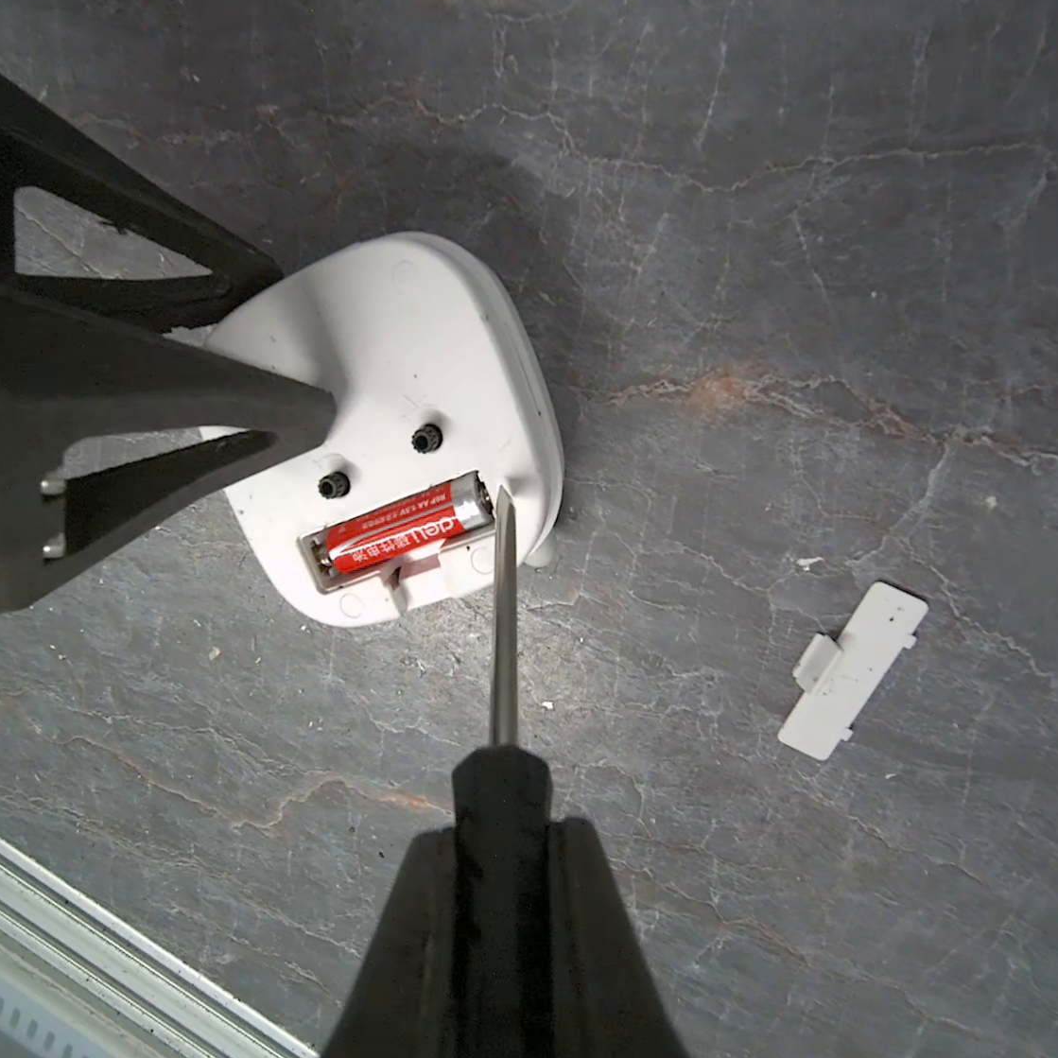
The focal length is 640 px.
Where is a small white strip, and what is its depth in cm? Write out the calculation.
Pixel: (842, 668)
Edges: (792, 746), (899, 589)
Size in pixels = √((899 - 792)² + (746 - 589)²) = 190 px
True size ≈ 5.7 cm
Distance = focal length · true size / size in pixels = 640 · 5.7 / 190 = 19.2 cm
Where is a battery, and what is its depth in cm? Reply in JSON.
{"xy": [451, 507], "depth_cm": 17.4}
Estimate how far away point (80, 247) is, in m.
0.211
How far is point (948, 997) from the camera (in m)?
0.219
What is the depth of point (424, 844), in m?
0.072
